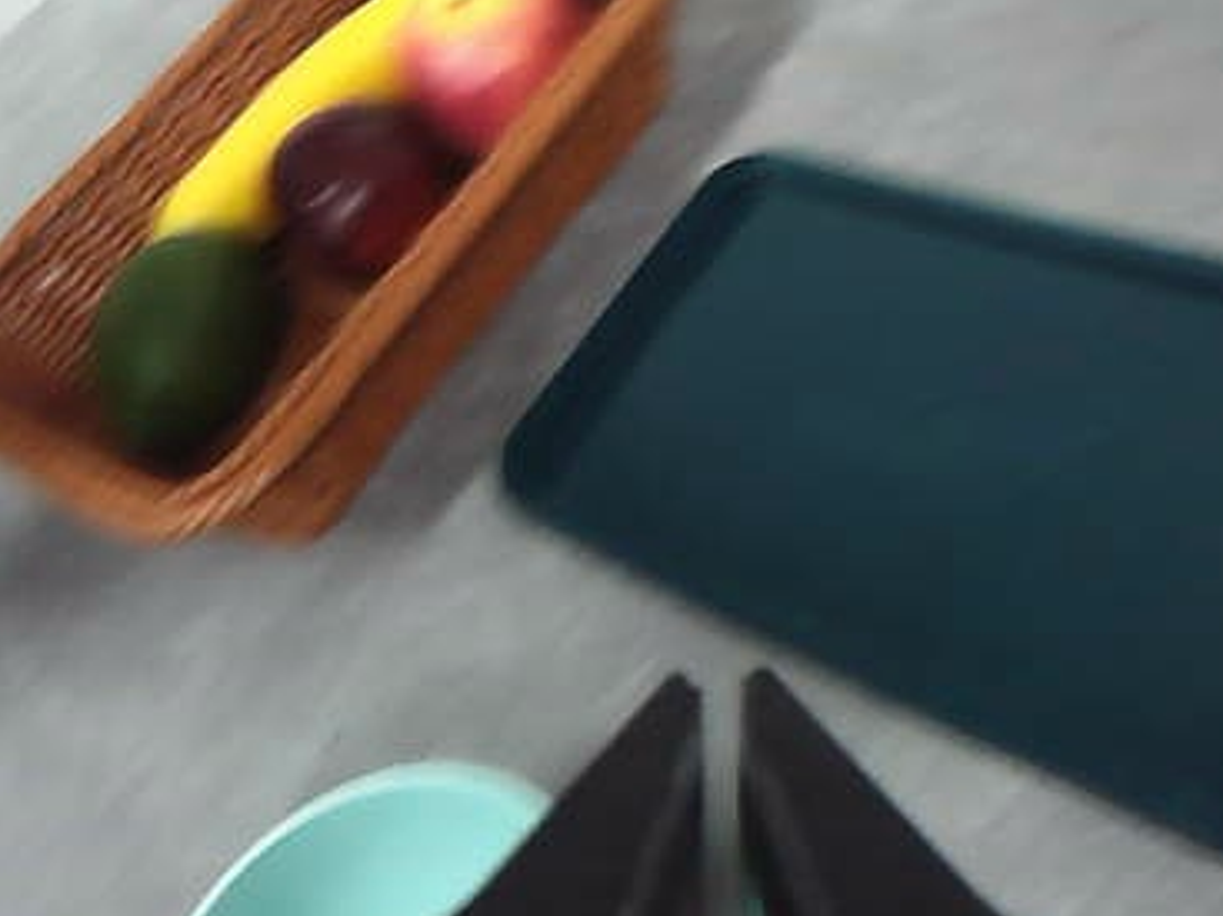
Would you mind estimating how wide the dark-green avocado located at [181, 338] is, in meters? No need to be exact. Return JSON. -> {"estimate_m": 0.06}
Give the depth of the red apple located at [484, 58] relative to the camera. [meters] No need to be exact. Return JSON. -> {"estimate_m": 0.52}
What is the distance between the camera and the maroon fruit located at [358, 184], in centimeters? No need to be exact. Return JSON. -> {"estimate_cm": 51}
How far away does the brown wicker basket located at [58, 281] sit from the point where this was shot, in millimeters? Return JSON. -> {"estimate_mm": 569}
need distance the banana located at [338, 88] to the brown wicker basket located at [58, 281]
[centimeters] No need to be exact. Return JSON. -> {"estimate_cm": 13}
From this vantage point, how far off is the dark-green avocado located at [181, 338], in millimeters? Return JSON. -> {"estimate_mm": 509}
